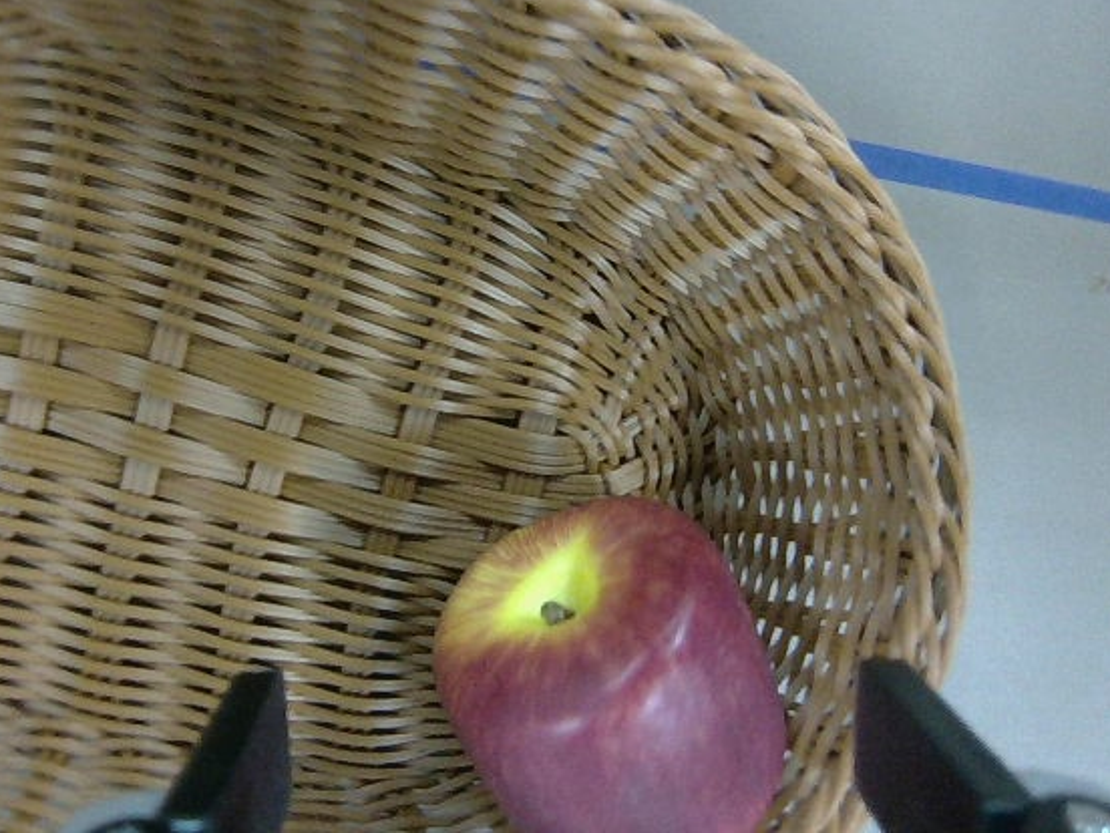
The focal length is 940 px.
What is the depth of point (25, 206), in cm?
23.6
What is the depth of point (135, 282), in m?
0.242
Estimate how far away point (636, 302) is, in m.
0.270
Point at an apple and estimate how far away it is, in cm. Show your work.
Location: (606, 677)
Endpoints: (461, 741), (757, 633)
Apparent size = √((757 - 461)² + (741 - 633)²) = 315 px
Actual size ≈ 7.6 cm
Depth = focal length × actual size / apparent size = 940 × 7.6 / 315 = 22.7 cm
